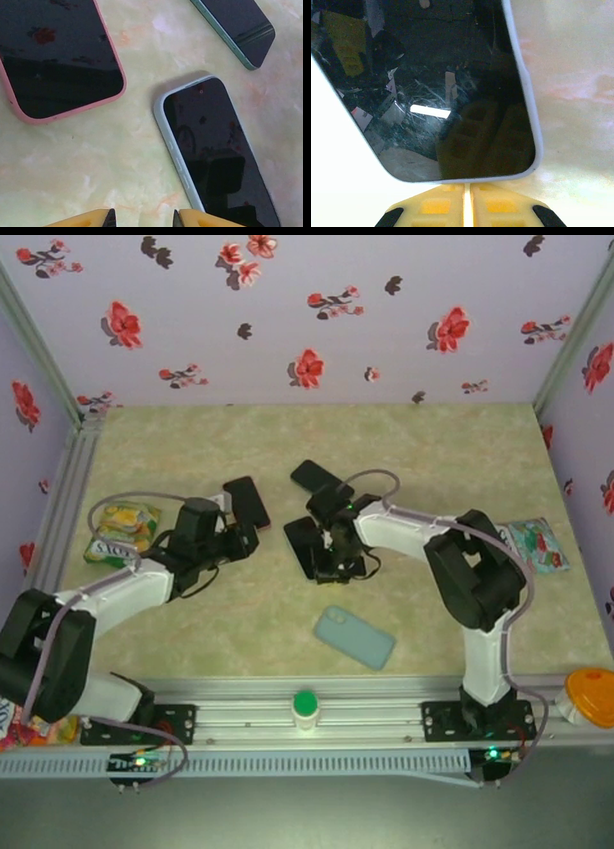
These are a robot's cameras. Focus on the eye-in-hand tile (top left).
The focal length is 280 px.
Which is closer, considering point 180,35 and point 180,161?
point 180,161

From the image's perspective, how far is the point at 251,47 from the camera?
282 millimetres

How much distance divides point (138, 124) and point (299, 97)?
0.713 feet

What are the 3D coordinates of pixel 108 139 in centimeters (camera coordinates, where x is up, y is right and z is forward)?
(-1.7, -2.8, 18.5)

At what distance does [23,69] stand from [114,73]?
0.057 m

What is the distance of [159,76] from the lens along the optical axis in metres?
0.221

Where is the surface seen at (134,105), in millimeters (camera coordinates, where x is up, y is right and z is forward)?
(5, -12, 203)

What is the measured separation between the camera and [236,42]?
0.271 meters

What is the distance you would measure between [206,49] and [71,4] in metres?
0.128

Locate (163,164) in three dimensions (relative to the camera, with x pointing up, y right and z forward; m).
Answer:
(-0.037, 0.009, 0.204)

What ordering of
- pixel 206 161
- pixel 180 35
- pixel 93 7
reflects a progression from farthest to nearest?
pixel 180 35
pixel 206 161
pixel 93 7

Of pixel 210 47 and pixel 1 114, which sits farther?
pixel 210 47

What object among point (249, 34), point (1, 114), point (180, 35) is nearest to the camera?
point (1, 114)

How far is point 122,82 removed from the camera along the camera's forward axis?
0.190 metres

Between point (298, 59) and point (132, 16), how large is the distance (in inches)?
8.94

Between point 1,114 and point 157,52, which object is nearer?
point 1,114

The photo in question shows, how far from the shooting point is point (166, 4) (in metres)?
0.244

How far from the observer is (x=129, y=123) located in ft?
0.646

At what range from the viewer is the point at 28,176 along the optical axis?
15.4 cm

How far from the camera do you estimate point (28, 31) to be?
163 mm

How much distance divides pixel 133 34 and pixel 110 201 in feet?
0.407

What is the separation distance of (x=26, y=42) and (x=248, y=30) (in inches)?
8.45

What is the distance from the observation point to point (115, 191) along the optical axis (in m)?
0.180
